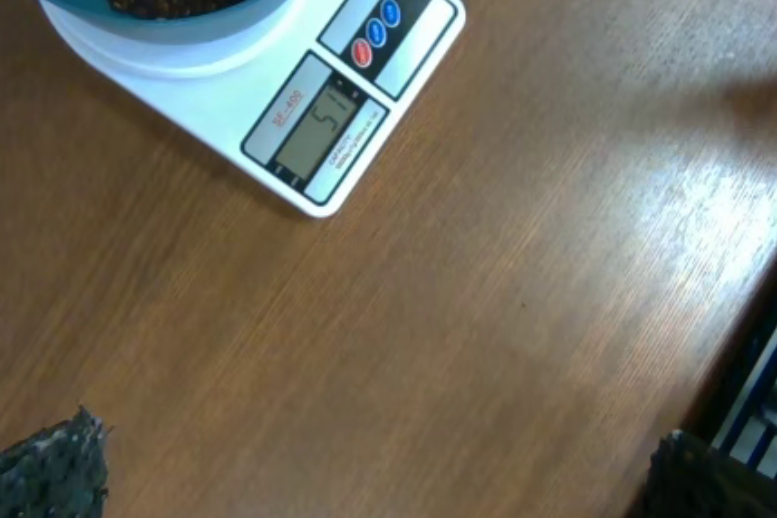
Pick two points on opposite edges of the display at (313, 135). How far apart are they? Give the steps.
Physical size ≈ 5.0 cm
Endpoints: (290, 169), (342, 95)
Size in the image = √((342 − 290)² + (169 − 95)²) = 90 px
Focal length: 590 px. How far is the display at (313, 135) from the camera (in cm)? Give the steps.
Depth = focal length × physical size ÷ size in the image = 590 × 5.0 ÷ 90 = 32.8 cm
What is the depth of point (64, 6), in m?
0.223
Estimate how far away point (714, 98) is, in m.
0.379
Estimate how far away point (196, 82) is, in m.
0.309
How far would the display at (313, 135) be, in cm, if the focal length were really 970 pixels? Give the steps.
Depth = focal length × physical size ÷ size in the image = 970 × 5.0 ÷ 90 = 53.9 cm
